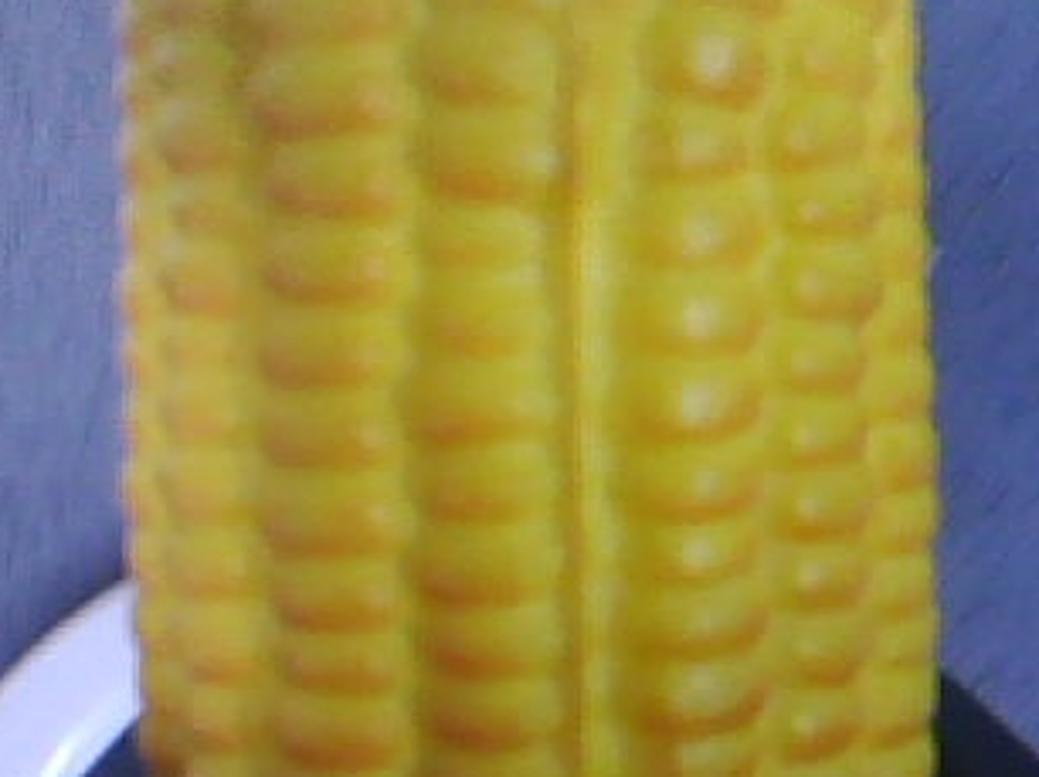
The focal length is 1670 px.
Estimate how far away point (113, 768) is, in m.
0.102
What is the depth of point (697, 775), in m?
0.090
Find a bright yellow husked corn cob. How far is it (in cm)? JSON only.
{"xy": [531, 442], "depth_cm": 8.6}
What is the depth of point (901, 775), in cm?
9.7
